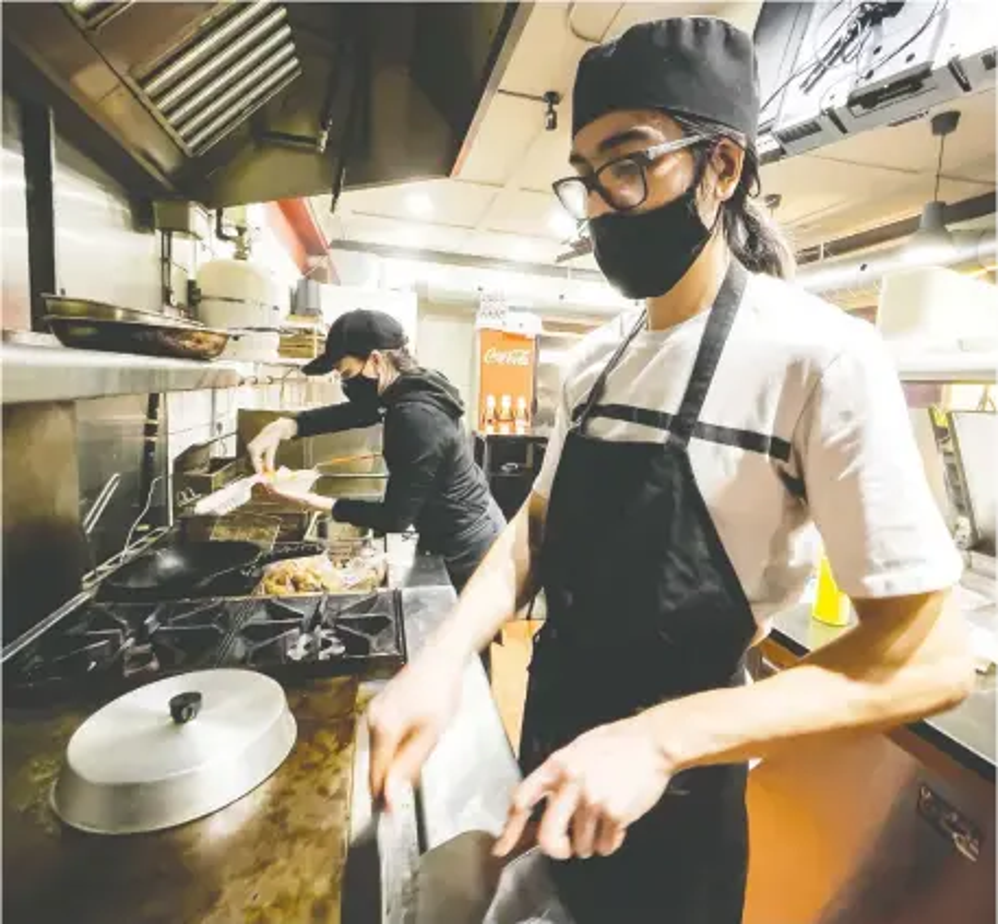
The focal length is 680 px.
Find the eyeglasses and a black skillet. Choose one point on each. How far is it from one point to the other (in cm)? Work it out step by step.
Eyeglasses: at (616, 180), depth ~ 80.5 cm
Black skillet: at (195, 571), depth ~ 130.0 cm
Gap in the image plane ~ 89.9 cm
Depth gap = 130.0 - 80.5 = 49.5 cm
Total distance = sqrt(gap in the image plane**2 + depth gap**2) = sqrt(89.9**2 + 49.5**2) = 102.6 cm
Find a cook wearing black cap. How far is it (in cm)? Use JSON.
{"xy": [407, 444], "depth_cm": 170.9}
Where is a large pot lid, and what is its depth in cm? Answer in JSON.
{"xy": [173, 752], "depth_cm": 72.0}
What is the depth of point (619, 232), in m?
0.834
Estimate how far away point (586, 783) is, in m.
0.536
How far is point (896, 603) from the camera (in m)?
0.606
